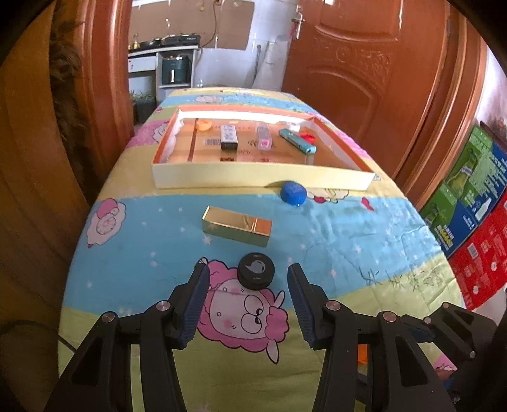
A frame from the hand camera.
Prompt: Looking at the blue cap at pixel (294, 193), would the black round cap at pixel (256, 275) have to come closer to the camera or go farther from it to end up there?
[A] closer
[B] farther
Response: B

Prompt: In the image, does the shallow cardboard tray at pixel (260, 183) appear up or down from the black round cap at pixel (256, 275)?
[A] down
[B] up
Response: B

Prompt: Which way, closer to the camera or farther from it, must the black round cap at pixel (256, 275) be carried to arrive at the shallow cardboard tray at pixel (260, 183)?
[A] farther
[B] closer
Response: A

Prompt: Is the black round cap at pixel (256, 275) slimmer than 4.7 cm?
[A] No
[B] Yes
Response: B

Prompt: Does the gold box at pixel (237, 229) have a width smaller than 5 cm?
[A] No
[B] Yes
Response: B

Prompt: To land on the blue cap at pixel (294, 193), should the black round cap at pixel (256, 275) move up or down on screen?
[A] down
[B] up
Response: B

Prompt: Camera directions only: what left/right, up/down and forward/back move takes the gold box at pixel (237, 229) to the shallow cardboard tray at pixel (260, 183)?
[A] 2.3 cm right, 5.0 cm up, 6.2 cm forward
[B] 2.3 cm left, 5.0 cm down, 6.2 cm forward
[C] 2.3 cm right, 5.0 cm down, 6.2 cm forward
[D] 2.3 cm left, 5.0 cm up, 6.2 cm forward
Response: A

